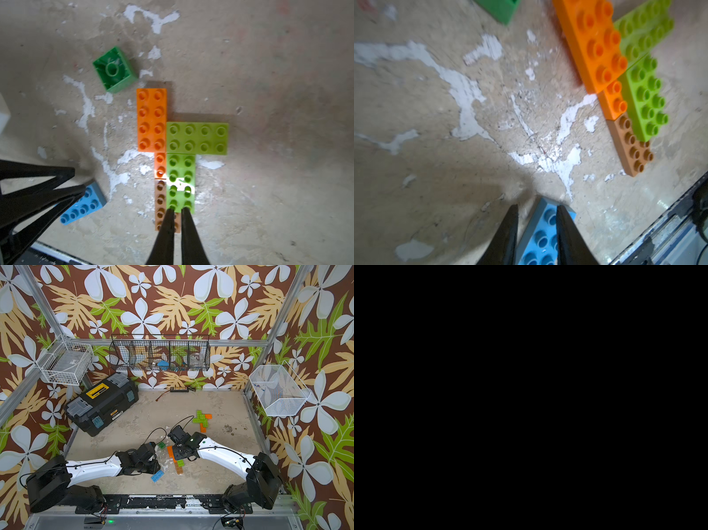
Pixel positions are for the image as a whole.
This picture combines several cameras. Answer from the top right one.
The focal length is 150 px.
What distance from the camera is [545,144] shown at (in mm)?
111

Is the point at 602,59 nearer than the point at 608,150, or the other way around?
the point at 602,59

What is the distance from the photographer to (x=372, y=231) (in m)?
0.080

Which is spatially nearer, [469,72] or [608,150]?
[469,72]

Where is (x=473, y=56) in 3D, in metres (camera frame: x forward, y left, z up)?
(0.086, 0.032, 0.040)

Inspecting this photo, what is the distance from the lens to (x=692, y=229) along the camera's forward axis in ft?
0.753

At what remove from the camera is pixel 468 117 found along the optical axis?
0.089 metres

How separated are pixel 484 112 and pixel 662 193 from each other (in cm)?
23.8

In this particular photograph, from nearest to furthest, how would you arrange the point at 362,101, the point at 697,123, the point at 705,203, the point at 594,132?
1. the point at 362,101
2. the point at 594,132
3. the point at 697,123
4. the point at 705,203

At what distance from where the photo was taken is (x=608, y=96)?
0.116 metres

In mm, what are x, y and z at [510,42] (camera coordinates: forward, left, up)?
(92, 12, 52)

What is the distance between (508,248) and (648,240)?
0.716 ft

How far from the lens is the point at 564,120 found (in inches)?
4.50

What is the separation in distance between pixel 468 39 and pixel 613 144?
5.48 inches

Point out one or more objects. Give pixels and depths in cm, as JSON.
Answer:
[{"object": "flat blue studded brick", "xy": [542, 238], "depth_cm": 10.7}]

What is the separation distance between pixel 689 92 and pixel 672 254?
0.729 feet

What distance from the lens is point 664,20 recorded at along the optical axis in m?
0.112

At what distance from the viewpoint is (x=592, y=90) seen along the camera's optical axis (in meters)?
0.100
